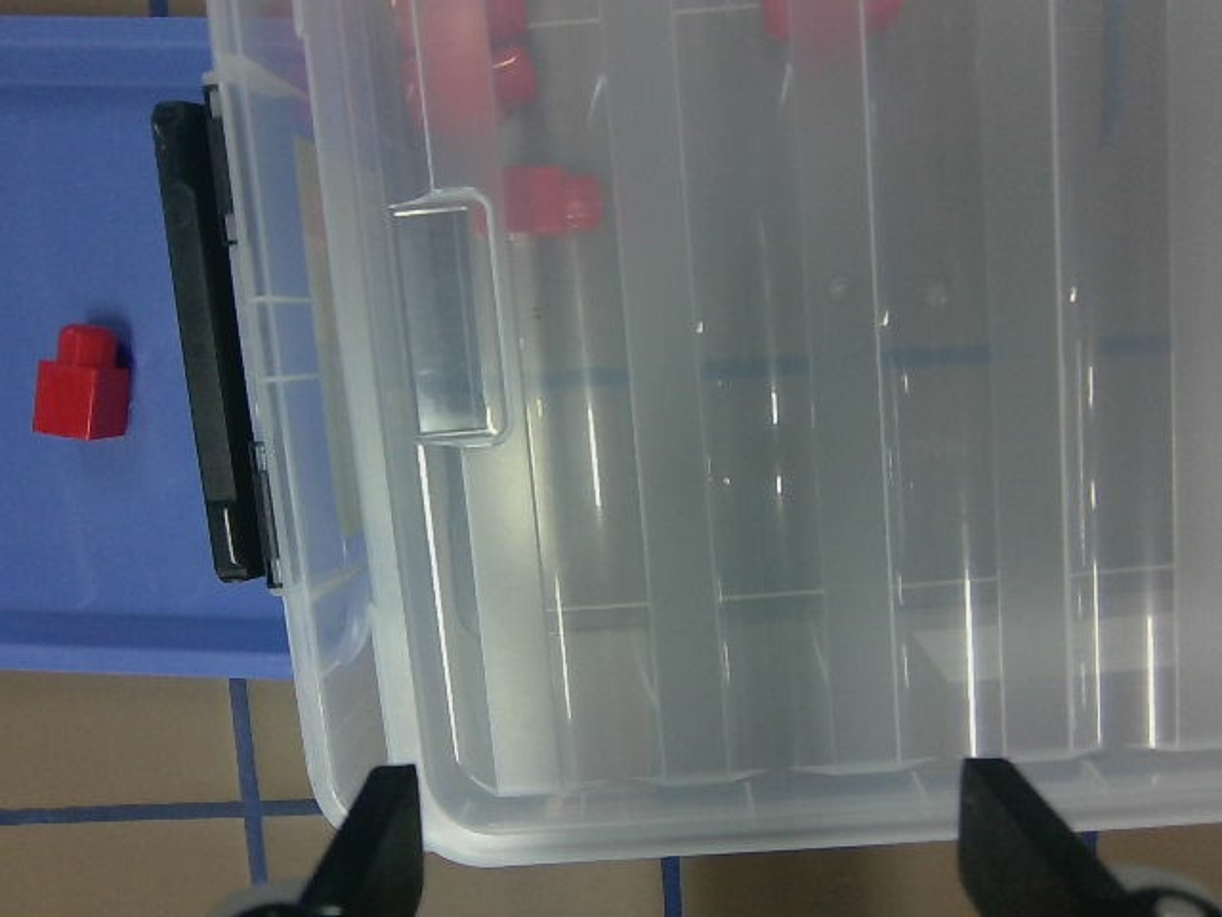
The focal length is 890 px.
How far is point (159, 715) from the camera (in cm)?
50.3
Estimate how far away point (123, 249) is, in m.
0.47
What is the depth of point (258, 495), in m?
0.32
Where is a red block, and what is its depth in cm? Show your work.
Location: (81, 386)
Endpoints: (82, 323), (82, 440)
Size in the image = 440 − 323 = 117 px
Actual size ≈ 6.1 cm
Distance = focal length × actual size / size in the image = 890 × 6.1 / 117 = 46.4 cm
